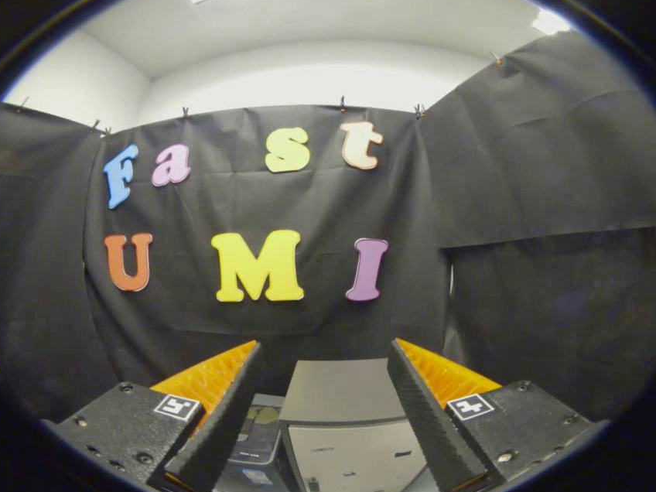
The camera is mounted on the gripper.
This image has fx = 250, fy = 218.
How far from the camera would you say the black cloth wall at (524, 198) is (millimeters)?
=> ~520 mm.
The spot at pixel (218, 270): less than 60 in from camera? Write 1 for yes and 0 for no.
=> 1
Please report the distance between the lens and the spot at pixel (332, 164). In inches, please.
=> ~39.3 in.
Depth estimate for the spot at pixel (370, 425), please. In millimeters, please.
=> ~357 mm.
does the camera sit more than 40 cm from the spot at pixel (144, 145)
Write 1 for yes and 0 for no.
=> 1
